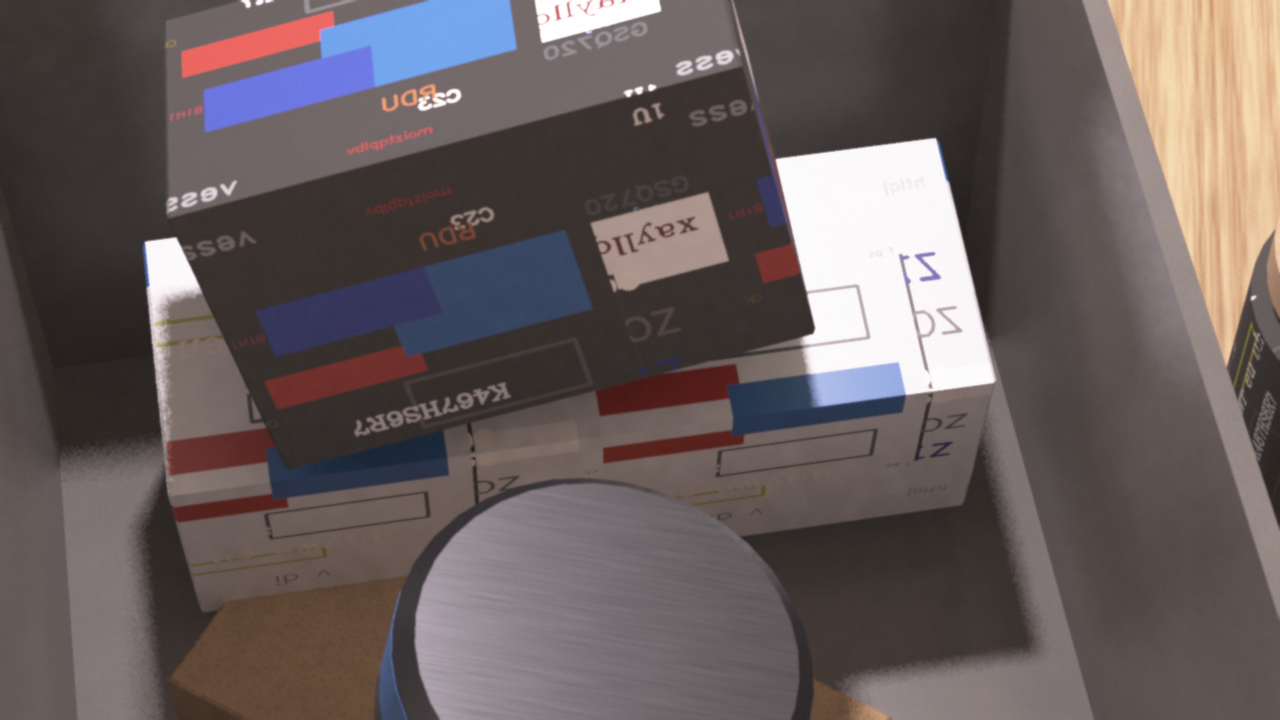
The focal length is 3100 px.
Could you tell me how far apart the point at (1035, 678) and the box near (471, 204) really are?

0.221 m

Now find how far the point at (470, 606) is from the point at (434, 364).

0.079 m

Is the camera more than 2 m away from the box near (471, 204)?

no

